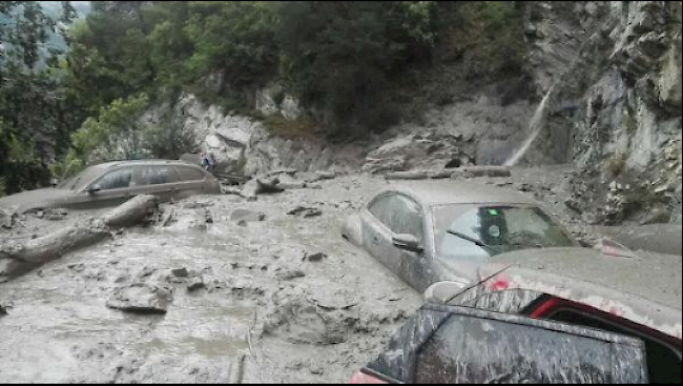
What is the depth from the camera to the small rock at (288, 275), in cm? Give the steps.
Opposite edges: (275, 276), (305, 273)
True size parallel to the image plane ≈ 34.3 cm
Apparent size = √((305 - 275)² + (276 - 273)²) = 30 px
Focal length ≈ 560 px
Depth = focal length · true size / apparent size = 560 · 34.3 / 30 = 640.3 cm
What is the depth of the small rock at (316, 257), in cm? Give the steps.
Opposite edges: (303, 259), (327, 255)
True size parallel to the image plane ≈ 30.8 cm
Apparent size = √((327 - 303)² + (259 - 255)²) = 24 px
Depth = focal length · true size / apparent size = 560 · 30.8 / 24 = 718.7 cm
